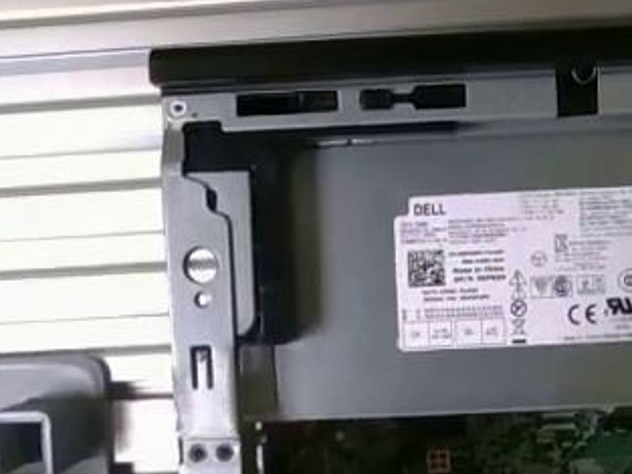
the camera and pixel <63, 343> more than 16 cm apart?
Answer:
Yes
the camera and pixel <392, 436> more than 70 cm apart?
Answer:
No
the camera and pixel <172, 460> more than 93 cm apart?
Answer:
No
